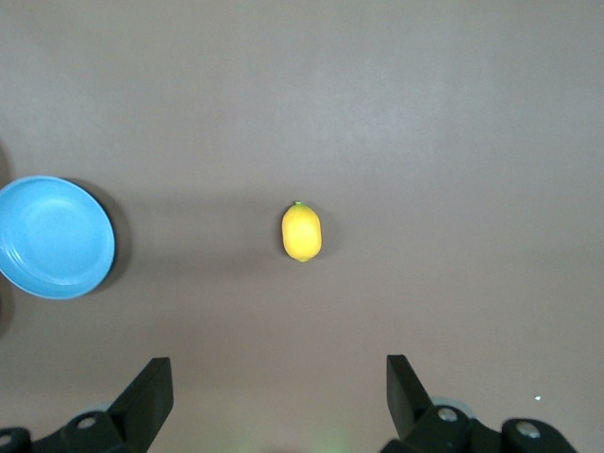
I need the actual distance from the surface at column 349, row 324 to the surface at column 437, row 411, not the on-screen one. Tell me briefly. ~53.0 cm
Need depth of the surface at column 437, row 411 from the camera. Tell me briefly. About 10.6 cm from the camera.
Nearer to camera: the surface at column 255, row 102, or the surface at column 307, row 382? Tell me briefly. The surface at column 255, row 102.
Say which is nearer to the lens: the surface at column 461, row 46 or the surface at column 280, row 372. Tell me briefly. The surface at column 461, row 46 is nearer the lens.
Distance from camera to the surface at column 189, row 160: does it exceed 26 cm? Yes.
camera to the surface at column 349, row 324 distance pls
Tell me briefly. Maybe 62.4 cm.
